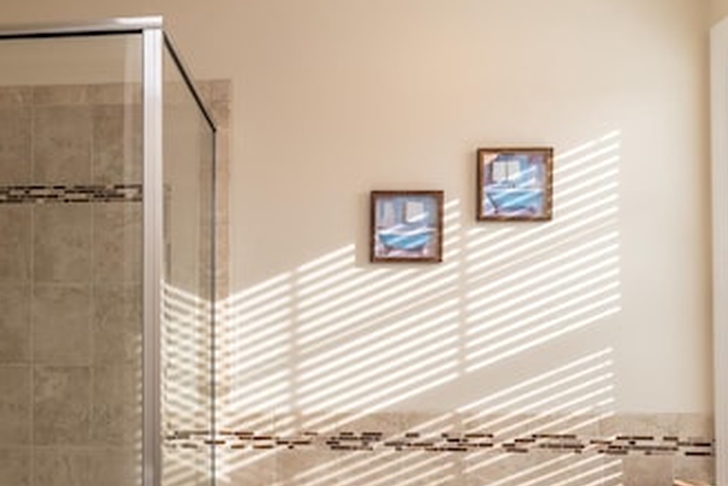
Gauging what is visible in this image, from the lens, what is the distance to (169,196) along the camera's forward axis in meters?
1.75

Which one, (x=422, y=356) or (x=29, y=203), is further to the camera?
(x=422, y=356)

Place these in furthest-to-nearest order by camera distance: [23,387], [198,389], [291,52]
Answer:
1. [291,52]
2. [198,389]
3. [23,387]

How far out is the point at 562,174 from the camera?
2.48m

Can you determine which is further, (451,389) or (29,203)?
(451,389)

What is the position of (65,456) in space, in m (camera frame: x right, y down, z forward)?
(-0.77, 0.55, 1.60)

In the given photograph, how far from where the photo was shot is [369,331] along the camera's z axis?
238cm

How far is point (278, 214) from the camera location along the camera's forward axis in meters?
2.41

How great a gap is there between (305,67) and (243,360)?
3.50 feet

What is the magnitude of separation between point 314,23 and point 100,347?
144 centimetres

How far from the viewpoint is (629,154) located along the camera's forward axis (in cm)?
250

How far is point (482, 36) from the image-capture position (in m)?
2.52

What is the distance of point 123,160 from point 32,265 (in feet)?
1.15

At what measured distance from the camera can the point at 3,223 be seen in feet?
5.25

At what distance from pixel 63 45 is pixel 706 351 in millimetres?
2229

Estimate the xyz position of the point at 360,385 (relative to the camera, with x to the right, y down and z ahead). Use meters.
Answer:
(-0.02, 0.51, 2.37)

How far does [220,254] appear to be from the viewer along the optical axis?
7.76 ft

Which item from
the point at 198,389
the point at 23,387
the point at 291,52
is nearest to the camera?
the point at 23,387

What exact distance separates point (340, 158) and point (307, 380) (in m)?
0.79

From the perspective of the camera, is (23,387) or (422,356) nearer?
(23,387)

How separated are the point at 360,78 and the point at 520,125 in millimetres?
576

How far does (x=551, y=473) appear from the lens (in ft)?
7.79

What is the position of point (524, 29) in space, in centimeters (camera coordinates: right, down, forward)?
(53, -72, 253)
